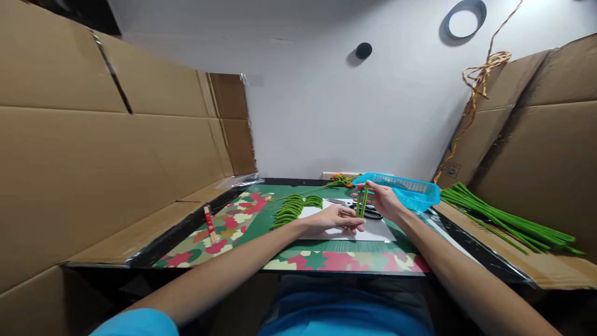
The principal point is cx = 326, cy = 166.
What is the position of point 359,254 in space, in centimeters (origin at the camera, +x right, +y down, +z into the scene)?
(6.9, 24.4, 31.2)

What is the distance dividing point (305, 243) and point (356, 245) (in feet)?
0.38

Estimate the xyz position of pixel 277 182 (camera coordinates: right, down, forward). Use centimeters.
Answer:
(-22.1, 9.6, 68.3)

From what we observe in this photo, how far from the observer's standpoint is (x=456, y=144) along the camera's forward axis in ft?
1.99

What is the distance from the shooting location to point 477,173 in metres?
0.53

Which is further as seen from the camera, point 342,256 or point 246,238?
point 246,238

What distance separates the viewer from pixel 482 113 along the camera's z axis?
0.50 m

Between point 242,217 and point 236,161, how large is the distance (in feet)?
1.31

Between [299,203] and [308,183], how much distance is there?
0.21 metres

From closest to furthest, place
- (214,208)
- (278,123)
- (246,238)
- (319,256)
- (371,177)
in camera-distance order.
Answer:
1. (319,256)
2. (246,238)
3. (214,208)
4. (278,123)
5. (371,177)

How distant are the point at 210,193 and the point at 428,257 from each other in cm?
67.8

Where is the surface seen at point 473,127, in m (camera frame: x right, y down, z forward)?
(0.534, -0.190, 0.541)

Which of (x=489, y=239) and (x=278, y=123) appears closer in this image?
(x=489, y=239)

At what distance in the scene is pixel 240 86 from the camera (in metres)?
0.56

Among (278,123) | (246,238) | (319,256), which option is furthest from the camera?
(278,123)

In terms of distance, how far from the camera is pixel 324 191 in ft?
2.00

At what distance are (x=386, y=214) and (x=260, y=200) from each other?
406mm

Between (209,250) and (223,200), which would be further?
(223,200)

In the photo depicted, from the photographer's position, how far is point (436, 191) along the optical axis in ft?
1.72

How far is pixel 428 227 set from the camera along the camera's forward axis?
318 millimetres

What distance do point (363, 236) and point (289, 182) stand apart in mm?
440

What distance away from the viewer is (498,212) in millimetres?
446

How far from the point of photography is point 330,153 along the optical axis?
2.307 feet
